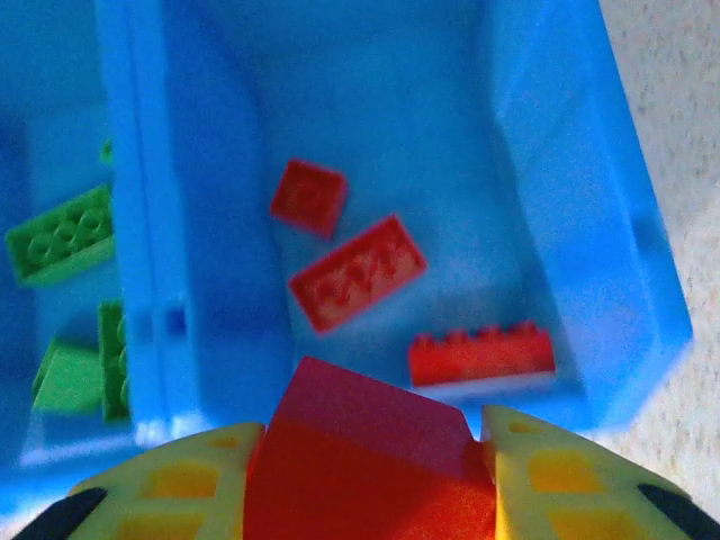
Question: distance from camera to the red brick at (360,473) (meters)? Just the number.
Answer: 0.067

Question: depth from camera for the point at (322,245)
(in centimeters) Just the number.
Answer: 24.2

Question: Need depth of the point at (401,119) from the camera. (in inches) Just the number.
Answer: 9.8

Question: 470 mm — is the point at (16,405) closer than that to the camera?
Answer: yes

